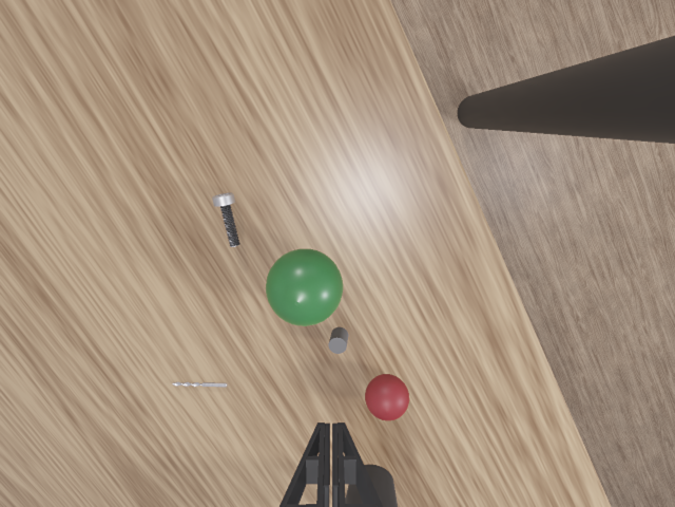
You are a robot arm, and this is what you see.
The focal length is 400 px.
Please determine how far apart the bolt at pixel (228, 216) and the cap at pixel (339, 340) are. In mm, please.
152

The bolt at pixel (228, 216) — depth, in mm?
355

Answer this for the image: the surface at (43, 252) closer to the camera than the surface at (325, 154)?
No

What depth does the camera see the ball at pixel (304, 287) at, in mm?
313

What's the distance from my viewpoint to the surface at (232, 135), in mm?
346

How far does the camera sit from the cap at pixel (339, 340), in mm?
373

